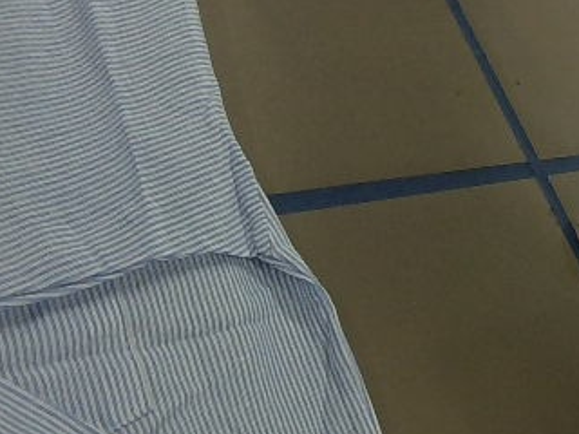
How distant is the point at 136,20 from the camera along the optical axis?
0.359m

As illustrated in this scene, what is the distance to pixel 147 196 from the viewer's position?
1.052 ft

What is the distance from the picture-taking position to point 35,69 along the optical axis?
1.083 feet

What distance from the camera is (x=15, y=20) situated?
13.26 inches

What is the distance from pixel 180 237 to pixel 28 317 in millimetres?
61

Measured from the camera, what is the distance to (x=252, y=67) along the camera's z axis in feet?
1.288

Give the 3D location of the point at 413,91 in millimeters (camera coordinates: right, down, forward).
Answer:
(65, -67, 442)

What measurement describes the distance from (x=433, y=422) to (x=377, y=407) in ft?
0.091

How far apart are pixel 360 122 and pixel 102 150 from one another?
0.449ft

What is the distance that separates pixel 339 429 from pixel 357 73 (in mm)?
189

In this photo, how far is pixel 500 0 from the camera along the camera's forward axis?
1.730 ft

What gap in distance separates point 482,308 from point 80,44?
209mm

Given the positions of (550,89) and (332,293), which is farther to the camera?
(550,89)

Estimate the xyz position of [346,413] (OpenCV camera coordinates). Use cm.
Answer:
(2.2, 7.5, 31.9)

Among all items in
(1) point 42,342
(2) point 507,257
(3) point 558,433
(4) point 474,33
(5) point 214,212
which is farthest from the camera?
(4) point 474,33

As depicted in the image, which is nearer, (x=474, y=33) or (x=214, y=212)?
(x=214, y=212)

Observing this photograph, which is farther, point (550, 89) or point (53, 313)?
point (550, 89)

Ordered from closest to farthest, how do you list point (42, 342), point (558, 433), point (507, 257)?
point (42, 342) → point (558, 433) → point (507, 257)

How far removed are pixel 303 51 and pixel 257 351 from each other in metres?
0.165

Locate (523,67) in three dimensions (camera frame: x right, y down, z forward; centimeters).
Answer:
(14.3, -9.2, 50.5)

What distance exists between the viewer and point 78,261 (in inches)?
11.70

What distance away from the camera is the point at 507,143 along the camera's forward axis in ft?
1.507

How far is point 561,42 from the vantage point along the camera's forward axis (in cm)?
54.1
